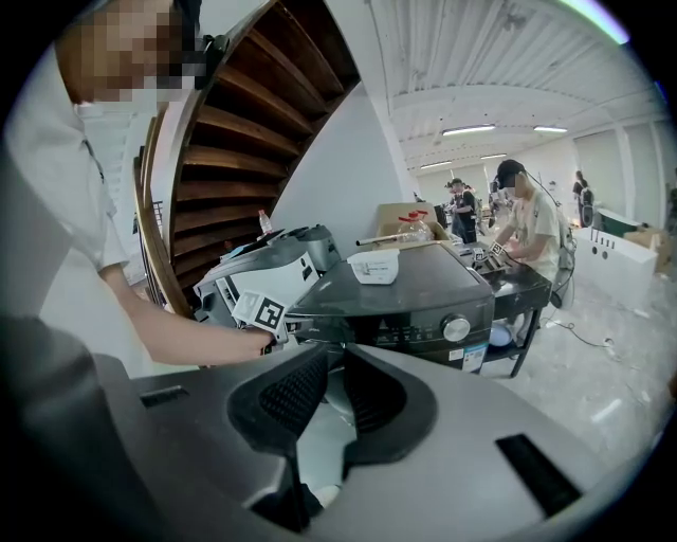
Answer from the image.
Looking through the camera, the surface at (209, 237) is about 1.4m away.
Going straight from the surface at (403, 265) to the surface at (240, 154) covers 1.5m.
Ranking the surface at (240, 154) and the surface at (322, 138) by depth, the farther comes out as the surface at (322, 138).
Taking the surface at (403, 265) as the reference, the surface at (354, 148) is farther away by 0.8m.
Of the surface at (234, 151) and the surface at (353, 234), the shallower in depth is the surface at (234, 151).
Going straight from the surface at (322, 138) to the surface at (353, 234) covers 1.1m.
